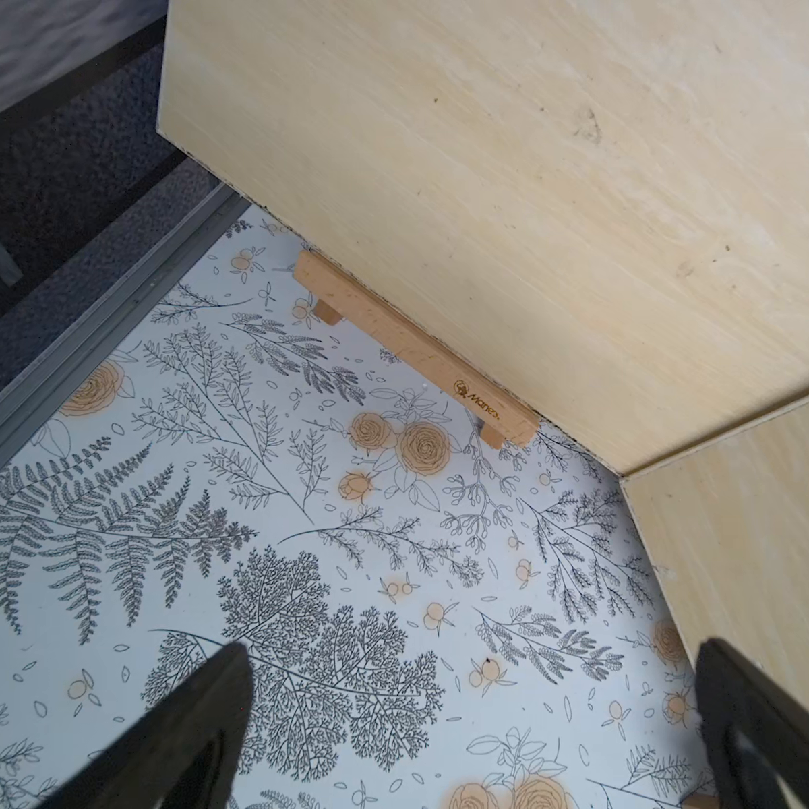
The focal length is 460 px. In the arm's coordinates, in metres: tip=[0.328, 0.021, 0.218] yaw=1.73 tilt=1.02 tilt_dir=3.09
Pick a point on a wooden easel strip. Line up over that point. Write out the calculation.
Wooden easel strip: pixel (334, 288)
Spot straight below the gripper: (358, 672)
Gap right in the image: about -0.047 m
Gap up in the image: about 0.208 m
Image right, in the arm's axes = (cos(yaw), sin(yaw)) = (cos(1.73), sin(1.73)) = (-0.159, 0.987)
Image up, in the arm's axes = (-sin(yaw), cos(yaw)) = (-0.987, -0.159)
Move = gap right * image right + gap up * image up = -0.047 * (-0.159, 0.987) + 0.208 * (-0.987, -0.159) = (-0.198, -0.079) m
Target = tip + move = (0.328, 0.021) + (-0.198, -0.079) = (0.130, -0.058) m
Length of the move = sqrt((-0.198)^2 + (-0.079)^2) = 0.213 m
Lined up already (within 0.02 m)? 0.213 >= 0.02, so no
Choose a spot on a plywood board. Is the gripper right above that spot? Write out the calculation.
Plywood board: pixel (671, 203)
Spot straight below the gripper: (358, 672)
Gap right in the image: about 0.116 m
Gap up in the image: about 0.197 m
Image right, in the arm's axes = (cos(yaw), sin(yaw)) = (cos(1.73), sin(1.73)) = (-0.159, 0.987)
Image up, in the arm's axes = (-sin(yaw), cos(yaw)) = (-0.987, -0.159)
Move = gap right * image right + gap up * image up = 0.116 * (-0.159, 0.987) + 0.197 * (-0.987, -0.159) = (-0.213, 0.083) m
Target = tip + move = (0.328, 0.021) + (-0.213, 0.083) = (0.115, 0.104) m
Length of the move = sqrt((-0.213)^2 + 0.083^2) = 0.229 m
Lined up (within 0.02 m)? 0.229 >= 0.02, so no
